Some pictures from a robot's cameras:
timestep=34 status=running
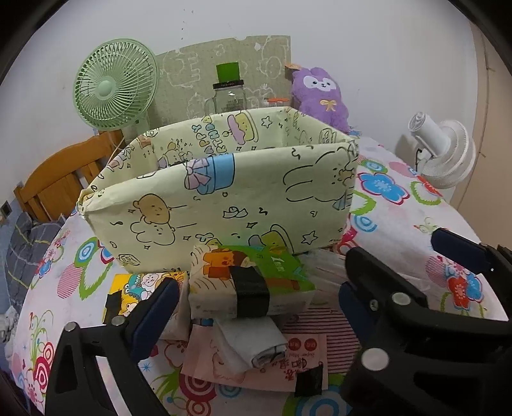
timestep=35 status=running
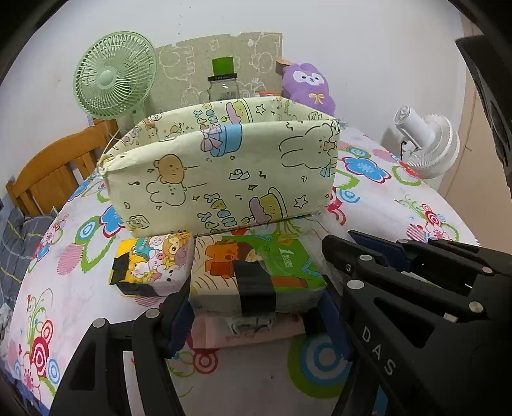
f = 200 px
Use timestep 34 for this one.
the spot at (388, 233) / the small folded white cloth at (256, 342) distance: 16.8 cm
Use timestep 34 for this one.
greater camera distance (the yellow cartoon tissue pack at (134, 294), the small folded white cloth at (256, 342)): The yellow cartoon tissue pack
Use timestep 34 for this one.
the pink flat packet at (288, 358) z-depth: 9.8 cm
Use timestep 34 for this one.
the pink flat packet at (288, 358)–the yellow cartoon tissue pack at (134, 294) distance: 11.7 cm
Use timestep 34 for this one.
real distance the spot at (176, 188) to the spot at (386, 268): 10.7 cm
